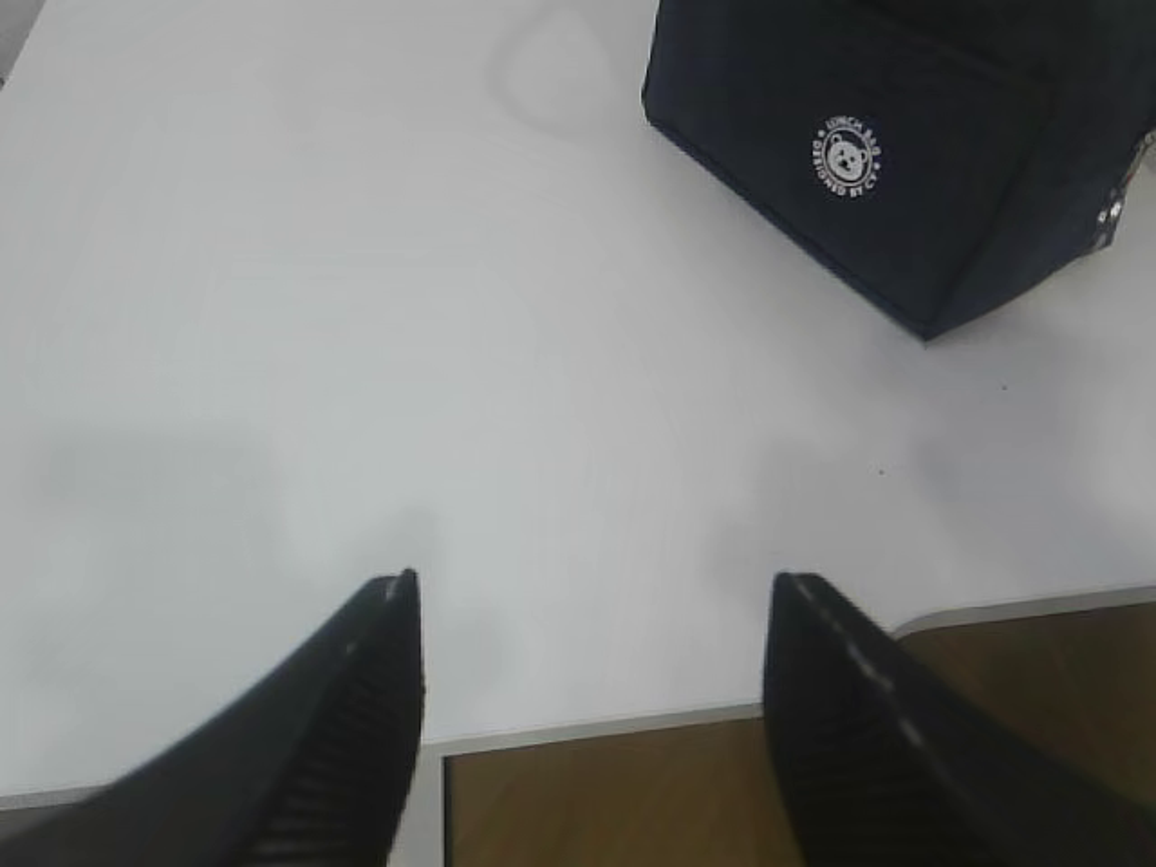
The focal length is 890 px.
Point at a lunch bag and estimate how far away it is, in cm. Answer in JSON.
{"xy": [904, 145], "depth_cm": 33.3}
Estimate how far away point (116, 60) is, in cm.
55.1
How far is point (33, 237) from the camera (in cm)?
45.0
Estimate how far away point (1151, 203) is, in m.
0.423
